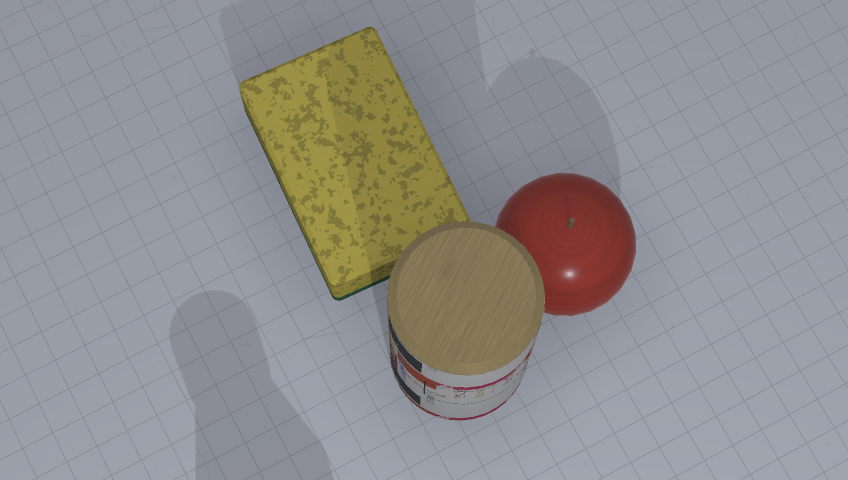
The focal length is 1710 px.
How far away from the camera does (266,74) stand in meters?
0.831

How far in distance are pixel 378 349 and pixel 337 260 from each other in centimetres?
5.3

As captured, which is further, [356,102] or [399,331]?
[356,102]

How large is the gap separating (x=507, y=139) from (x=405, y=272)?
166 mm

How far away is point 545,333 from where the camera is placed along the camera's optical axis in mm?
832

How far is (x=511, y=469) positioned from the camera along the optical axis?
81.4 cm

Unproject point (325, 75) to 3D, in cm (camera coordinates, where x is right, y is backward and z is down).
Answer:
(-4.8, -83.1, -8.0)

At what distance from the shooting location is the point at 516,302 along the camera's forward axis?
0.711 meters

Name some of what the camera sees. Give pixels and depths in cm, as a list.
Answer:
- sponge [350, 158]: 82.0 cm

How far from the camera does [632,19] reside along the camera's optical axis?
876 millimetres

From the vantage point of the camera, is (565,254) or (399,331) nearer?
(399,331)

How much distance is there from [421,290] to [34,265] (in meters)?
0.229

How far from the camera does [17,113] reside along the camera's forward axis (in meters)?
0.860

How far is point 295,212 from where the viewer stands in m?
0.824

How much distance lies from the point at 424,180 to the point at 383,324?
7.4 cm

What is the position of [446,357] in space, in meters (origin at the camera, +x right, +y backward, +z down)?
(0.009, -0.704, 0.048)

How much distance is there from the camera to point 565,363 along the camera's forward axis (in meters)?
0.828
